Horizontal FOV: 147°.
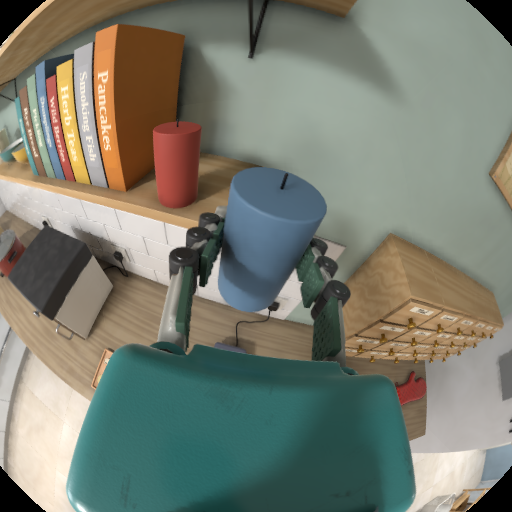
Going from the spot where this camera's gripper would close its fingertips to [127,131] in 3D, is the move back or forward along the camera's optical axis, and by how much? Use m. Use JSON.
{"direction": "forward", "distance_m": 0.038}

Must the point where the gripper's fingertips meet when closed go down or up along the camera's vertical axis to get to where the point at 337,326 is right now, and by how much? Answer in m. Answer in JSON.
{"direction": "down", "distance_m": 0.044}

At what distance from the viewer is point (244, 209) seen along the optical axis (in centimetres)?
9.3

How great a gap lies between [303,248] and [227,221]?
0.046m

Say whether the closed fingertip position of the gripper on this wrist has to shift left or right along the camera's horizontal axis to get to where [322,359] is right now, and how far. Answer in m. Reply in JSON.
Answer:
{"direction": "right", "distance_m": 0.023}

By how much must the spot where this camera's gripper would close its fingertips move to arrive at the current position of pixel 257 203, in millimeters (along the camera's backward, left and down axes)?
(58, 4, -11)

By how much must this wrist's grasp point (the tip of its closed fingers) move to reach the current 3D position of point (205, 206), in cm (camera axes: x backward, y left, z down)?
(-10.3, 7.1, -5.2)

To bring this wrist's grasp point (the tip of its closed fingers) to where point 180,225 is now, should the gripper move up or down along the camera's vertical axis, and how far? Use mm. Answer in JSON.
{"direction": "up", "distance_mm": 26}

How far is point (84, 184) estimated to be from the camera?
236 millimetres

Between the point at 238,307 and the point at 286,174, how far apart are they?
0.355 ft

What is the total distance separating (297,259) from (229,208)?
2.00 inches

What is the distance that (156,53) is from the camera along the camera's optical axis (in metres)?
0.144

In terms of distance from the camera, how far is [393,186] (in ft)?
1.059

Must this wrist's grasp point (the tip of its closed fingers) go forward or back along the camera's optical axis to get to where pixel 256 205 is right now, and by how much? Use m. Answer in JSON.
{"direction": "back", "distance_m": 0.059}

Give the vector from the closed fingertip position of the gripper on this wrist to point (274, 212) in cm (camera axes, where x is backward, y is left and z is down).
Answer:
(5.9, -0.4, -0.6)

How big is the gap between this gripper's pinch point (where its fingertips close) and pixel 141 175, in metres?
0.247

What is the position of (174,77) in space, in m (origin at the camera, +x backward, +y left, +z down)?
(-0.213, 0.133, -0.291)

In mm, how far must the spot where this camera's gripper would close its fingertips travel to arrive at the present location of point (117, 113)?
231

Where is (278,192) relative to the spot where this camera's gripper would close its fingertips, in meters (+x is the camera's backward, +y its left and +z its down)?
(0.047, -0.007, -0.020)

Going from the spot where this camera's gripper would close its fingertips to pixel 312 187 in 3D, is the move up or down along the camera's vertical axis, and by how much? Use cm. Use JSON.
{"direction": "up", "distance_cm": 2.9}
